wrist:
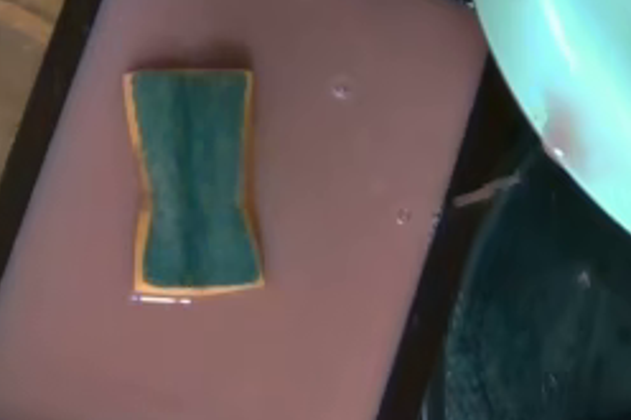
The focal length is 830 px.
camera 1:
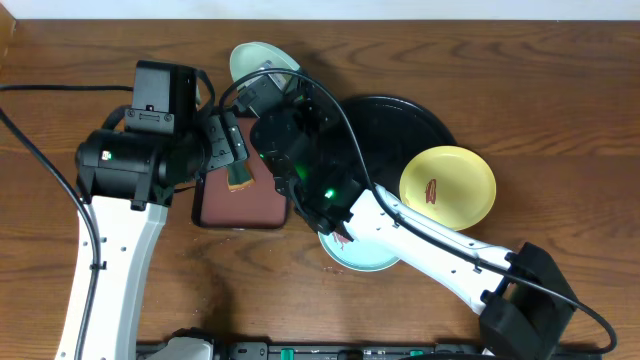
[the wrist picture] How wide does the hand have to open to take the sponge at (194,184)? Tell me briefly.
4.2cm wide.

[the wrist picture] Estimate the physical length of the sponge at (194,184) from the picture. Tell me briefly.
It comes to about 9.5cm.

